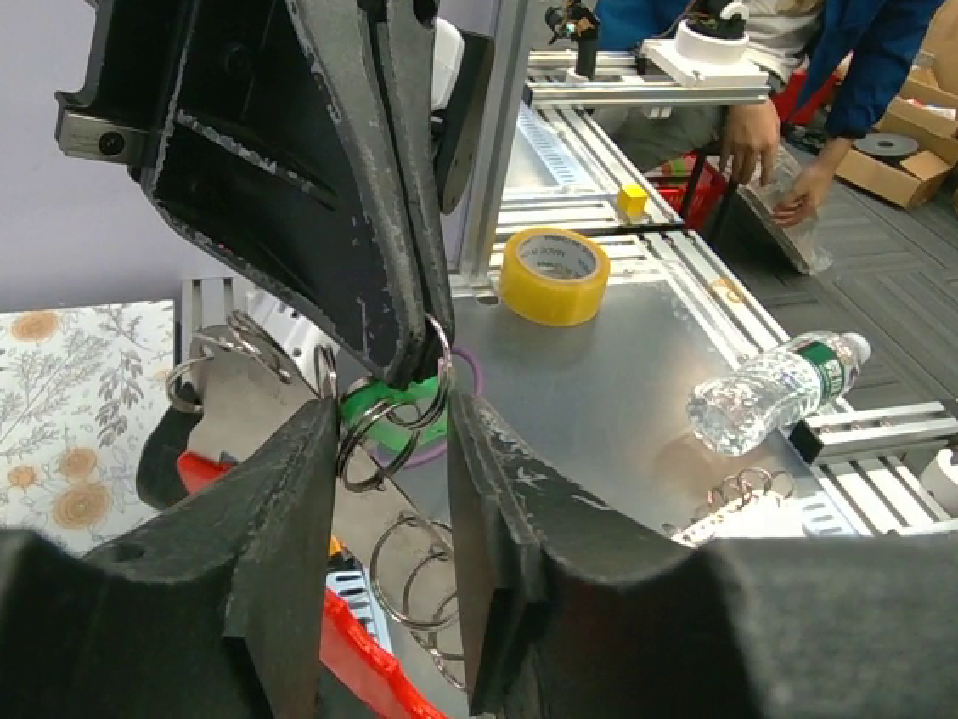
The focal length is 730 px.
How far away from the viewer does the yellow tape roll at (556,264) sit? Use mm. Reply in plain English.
Its depth is about 756 mm.
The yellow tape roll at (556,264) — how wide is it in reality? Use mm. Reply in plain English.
98 mm or so.
